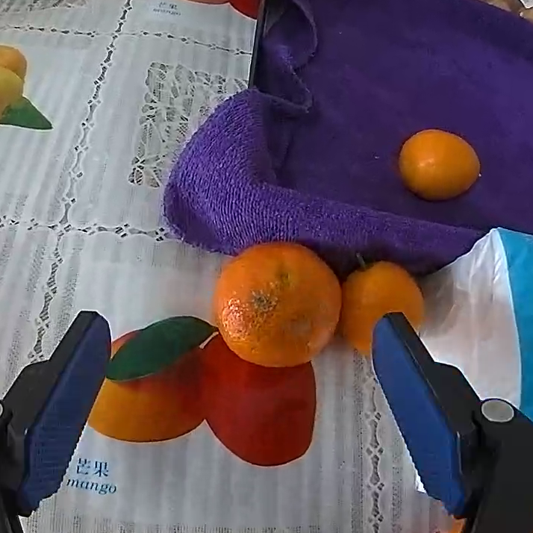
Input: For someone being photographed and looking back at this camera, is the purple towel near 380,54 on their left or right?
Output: left
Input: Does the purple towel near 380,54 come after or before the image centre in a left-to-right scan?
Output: after
